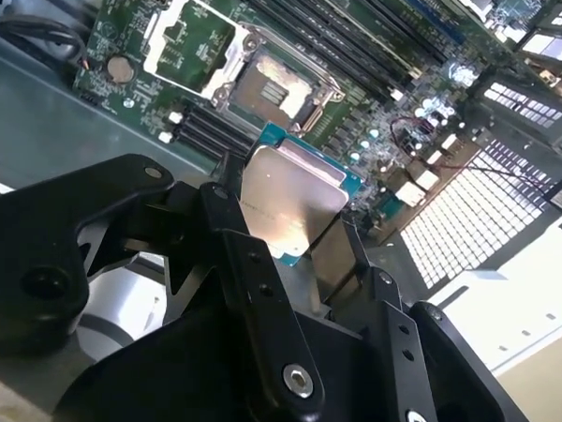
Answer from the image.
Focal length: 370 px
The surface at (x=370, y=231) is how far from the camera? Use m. Roughly 0.360 m.
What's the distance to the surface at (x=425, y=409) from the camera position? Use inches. Roughly 2.8 in.
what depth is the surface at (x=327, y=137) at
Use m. Roughly 0.333 m.
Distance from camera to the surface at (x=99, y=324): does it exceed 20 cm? Yes.
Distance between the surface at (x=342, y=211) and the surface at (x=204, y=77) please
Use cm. Roughly 20.5 cm.
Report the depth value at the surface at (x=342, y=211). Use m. Roughly 0.152 m.
